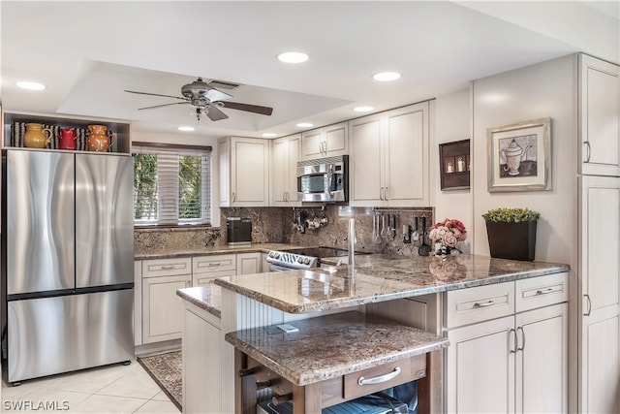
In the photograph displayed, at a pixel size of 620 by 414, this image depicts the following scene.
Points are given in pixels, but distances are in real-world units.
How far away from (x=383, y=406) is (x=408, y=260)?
104cm

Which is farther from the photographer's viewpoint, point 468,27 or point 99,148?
point 99,148

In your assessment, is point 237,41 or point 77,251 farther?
point 77,251

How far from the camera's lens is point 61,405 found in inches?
116

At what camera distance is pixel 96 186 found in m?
3.54

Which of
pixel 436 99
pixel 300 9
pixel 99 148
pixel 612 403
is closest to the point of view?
pixel 300 9

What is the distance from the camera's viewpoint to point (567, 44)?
2105 millimetres

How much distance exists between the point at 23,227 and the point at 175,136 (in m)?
1.80

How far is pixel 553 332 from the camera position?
7.36 ft

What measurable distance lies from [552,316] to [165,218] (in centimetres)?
373

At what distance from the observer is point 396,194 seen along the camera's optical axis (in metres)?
3.39

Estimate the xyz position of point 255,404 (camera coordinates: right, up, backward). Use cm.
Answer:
(-24, -87, -186)

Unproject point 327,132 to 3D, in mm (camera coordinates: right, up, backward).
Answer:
(174, 723, -4105)

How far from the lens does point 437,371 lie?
1.81 metres

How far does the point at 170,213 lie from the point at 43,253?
4.76 feet

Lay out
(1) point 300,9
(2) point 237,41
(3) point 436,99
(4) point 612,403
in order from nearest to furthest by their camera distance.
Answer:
(1) point 300,9
(2) point 237,41
(4) point 612,403
(3) point 436,99

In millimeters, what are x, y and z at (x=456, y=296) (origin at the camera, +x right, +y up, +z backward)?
(647, -393, -1867)

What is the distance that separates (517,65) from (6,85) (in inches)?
123

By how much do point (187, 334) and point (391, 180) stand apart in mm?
1937

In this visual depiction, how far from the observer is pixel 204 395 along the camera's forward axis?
2.24m

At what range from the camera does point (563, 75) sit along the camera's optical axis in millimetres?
2281

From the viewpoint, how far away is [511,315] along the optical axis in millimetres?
2088

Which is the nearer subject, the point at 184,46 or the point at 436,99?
the point at 184,46
